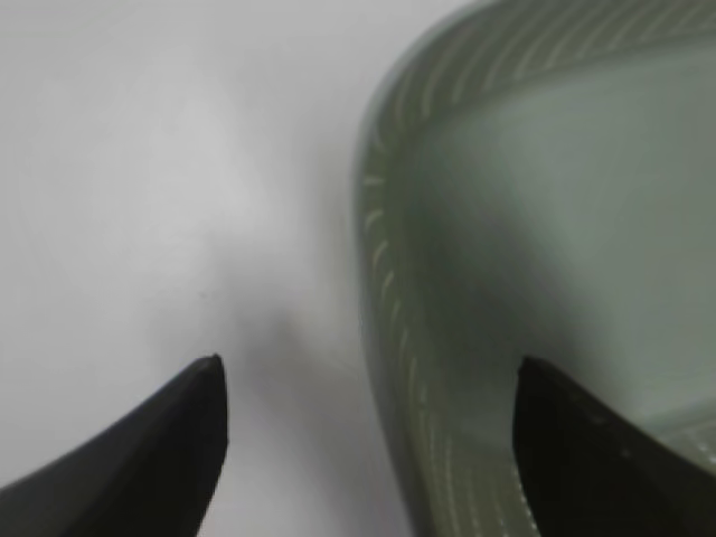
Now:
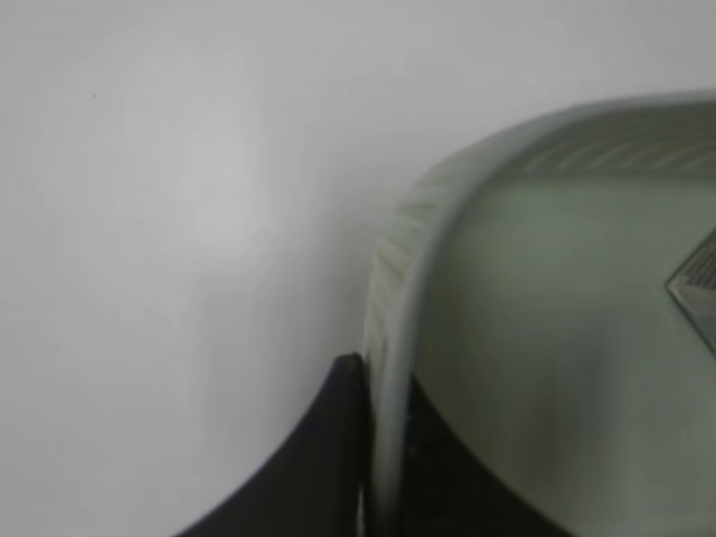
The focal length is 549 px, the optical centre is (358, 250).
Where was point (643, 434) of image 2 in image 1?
out of view
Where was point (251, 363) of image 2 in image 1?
[255, 458]
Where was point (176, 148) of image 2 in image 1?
[100, 219]
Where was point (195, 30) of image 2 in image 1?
[88, 65]
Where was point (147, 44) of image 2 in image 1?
[31, 97]
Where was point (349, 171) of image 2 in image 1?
[325, 199]
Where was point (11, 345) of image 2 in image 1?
out of view
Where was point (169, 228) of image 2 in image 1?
[116, 320]
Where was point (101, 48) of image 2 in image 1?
out of view
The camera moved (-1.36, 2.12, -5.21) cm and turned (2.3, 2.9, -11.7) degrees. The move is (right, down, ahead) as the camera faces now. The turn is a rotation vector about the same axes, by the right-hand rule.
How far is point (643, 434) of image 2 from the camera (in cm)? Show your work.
Same point in image 1: out of view, so can't triangulate
Estimated depth ~ 19.9 cm
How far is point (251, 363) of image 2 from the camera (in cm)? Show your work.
Same point in image 1: (255, 458)
Lens distortion: small
Corrected for the turn = (255, 458) rotated by (-2.3, -2.9, 11.7) degrees = (181, 457)
Shift in y = 457 - 363 = 94 px
Pixels from centre = 457 - 250 = 207 px
Depth = (focal length * move down - pixels from centre * move ahead) / shift = (549 * 2.12 - 207 * (-5.21)) / 94 = (1163.88 - (-1078.47)) / 94 = 2242.35 / 94 = 23.9 cm
